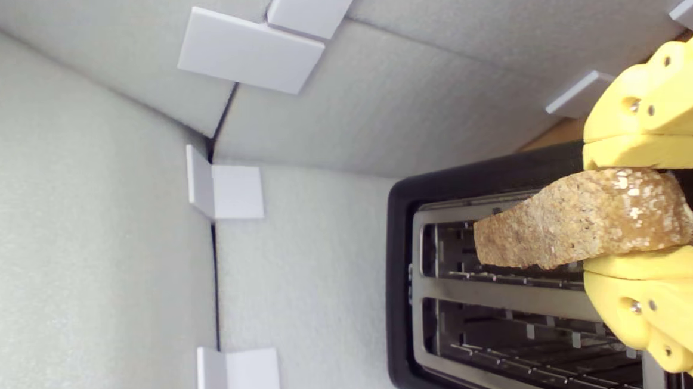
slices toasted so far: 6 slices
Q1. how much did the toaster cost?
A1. can't tell from the photo

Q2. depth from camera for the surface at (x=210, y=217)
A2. About 21.5 inches.

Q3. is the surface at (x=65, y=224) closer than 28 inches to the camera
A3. Yes.

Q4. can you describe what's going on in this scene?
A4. a yellow gripper is holding a piece of brown, seeded bread over a toaster with a black rim and metal slots. around it are pale grey panels with white pieces stuck over some of the seams.

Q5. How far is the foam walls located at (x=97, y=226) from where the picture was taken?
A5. About 14.2 inches.

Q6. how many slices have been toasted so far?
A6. 6 slices have been toasted so far.

